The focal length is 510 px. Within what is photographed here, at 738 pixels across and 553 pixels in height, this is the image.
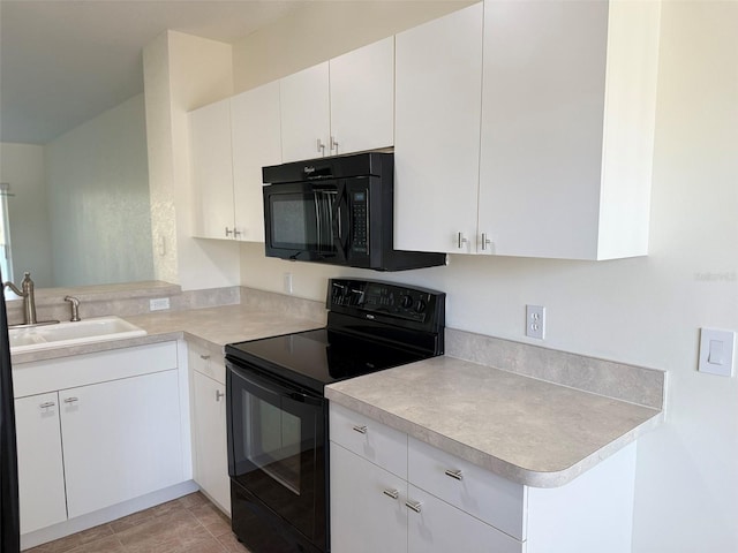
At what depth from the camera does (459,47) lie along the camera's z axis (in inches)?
58.9

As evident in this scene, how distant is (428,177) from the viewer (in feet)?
5.33

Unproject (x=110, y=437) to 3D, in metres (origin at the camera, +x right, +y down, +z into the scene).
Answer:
(-1.20, 0.74, 2.35)

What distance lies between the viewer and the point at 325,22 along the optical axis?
2416 millimetres

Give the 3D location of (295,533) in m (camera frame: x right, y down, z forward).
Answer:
(-0.27, 0.93, 1.84)

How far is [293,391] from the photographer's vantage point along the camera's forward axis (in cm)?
178

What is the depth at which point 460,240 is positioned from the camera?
61.1 inches

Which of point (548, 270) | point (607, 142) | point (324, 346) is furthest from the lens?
point (324, 346)

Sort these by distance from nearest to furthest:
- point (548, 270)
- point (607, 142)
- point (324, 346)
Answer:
point (607, 142) < point (548, 270) < point (324, 346)

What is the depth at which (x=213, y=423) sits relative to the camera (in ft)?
7.76

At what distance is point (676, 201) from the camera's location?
1376 millimetres

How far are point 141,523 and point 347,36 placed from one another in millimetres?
2496

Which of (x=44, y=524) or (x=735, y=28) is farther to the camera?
(x=44, y=524)

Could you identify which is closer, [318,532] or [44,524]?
[318,532]

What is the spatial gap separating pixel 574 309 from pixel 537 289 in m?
0.14

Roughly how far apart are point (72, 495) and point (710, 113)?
2779mm

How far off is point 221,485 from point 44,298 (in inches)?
52.4

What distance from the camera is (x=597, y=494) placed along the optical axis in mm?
1360

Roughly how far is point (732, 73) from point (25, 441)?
2.77 metres

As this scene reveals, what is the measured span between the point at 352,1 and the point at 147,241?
3097 mm

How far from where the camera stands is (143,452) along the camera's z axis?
96.3 inches

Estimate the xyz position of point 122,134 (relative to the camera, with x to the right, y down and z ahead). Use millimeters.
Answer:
(-2257, -1305, 4645)

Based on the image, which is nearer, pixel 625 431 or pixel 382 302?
pixel 625 431
